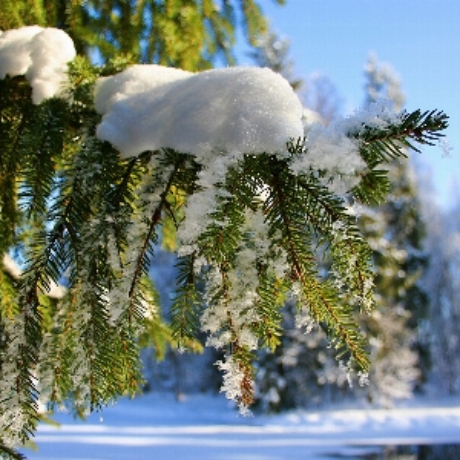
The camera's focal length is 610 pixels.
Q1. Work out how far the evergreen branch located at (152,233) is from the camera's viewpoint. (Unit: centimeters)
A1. 61.5cm from the camera.

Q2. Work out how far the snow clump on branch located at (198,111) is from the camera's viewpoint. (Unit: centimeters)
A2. 61.2cm from the camera.

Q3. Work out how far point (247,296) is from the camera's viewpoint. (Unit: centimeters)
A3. 56.3cm from the camera.

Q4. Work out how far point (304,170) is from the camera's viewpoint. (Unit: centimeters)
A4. 53.2cm from the camera.

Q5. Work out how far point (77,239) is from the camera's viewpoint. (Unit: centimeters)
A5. 64.4cm from the camera.

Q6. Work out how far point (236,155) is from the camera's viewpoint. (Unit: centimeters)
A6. 55.2cm from the camera.

